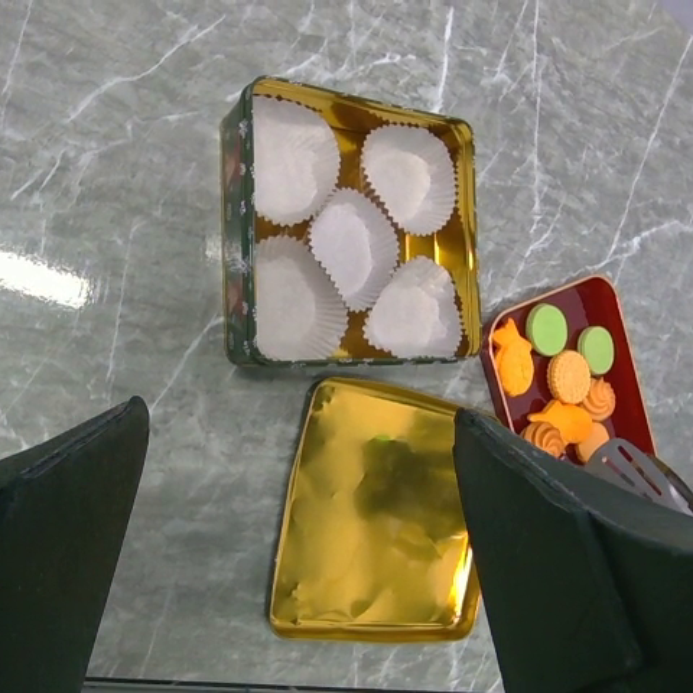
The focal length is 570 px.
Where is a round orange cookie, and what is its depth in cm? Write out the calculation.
Location: (569, 371)
Opposite edges: (568, 350), (568, 403)
Span in pixels = 403 - 350 = 53 px
Physical span: about 4.7 cm
Depth = focal length * physical span / span in pixels = 570 * 4.7 / 53 = 50.5 cm
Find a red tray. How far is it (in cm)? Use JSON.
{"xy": [588, 302], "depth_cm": 51.9}
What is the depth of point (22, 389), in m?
0.31
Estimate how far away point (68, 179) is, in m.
0.33
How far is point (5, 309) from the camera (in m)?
0.31
